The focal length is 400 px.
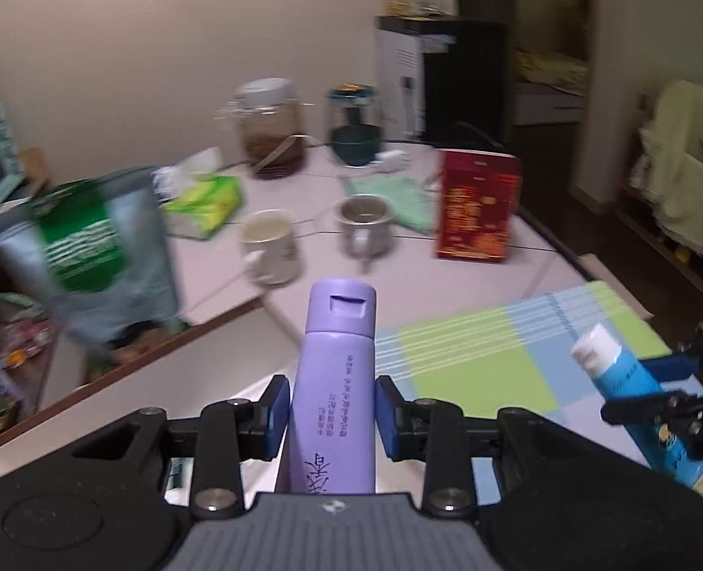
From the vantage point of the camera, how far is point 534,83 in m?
2.787

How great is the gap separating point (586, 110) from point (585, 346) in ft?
7.432

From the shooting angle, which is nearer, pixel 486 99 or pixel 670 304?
pixel 486 99

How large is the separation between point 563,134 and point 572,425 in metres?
3.337

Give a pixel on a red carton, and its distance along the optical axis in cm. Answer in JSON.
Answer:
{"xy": [476, 207], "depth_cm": 52.0}

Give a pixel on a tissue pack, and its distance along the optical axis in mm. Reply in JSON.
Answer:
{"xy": [204, 200], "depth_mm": 679}

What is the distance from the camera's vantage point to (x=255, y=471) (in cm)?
35.0

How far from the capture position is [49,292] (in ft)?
1.051

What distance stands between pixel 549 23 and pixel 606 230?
102.69 inches

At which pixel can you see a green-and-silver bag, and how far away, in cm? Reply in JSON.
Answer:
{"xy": [93, 256], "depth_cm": 32.6}

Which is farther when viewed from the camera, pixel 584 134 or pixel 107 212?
pixel 584 134

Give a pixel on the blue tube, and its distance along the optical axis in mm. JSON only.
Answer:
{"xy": [620, 379], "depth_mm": 179}

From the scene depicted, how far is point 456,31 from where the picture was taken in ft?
2.944

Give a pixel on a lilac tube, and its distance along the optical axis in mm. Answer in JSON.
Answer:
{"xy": [338, 374], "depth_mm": 139}

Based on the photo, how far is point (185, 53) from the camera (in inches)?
39.19

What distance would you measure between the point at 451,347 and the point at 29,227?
479mm

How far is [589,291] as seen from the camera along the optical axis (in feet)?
1.679

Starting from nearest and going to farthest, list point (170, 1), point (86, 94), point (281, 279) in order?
point (281, 279)
point (170, 1)
point (86, 94)

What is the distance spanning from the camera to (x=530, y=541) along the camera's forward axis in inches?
1.84

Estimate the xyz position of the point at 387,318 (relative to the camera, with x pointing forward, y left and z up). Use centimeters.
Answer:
(51.3, -4.6, -4.2)

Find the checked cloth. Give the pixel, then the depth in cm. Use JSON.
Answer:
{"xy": [491, 368], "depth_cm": 43.5}

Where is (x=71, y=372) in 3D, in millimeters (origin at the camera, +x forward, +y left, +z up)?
(997, 859, -270)

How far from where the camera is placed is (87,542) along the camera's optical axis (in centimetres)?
4.1
